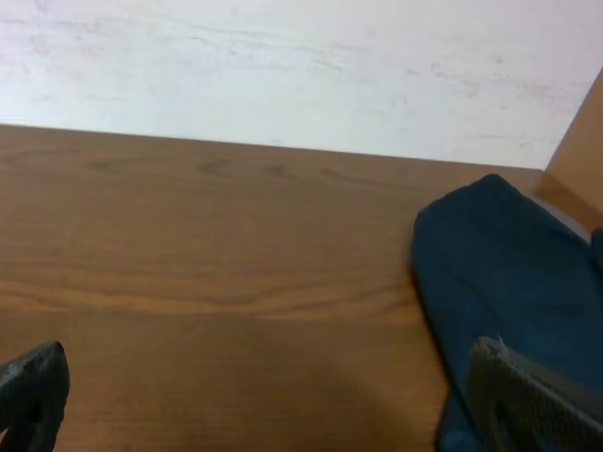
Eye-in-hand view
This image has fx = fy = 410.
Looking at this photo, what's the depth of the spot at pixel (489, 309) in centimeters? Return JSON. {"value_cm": 32.0}
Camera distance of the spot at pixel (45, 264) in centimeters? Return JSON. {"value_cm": 33.2}
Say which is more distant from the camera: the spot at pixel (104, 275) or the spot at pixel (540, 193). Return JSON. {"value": "spot at pixel (540, 193)"}
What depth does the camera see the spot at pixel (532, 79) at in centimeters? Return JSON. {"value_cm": 62.6}
